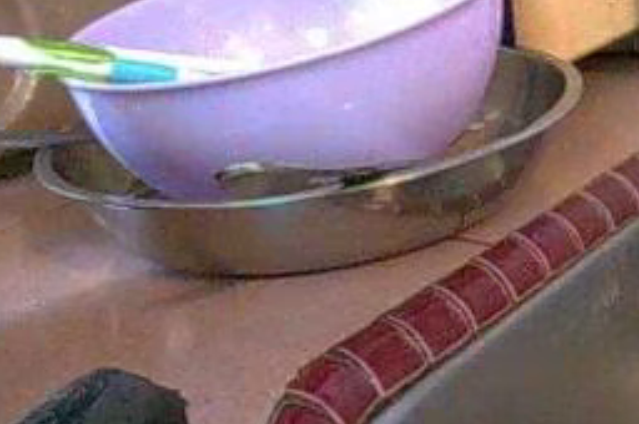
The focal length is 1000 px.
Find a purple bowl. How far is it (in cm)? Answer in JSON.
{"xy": [353, 63], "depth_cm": 27.0}
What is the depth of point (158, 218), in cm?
28.5
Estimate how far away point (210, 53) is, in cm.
35.9
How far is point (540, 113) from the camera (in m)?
0.34
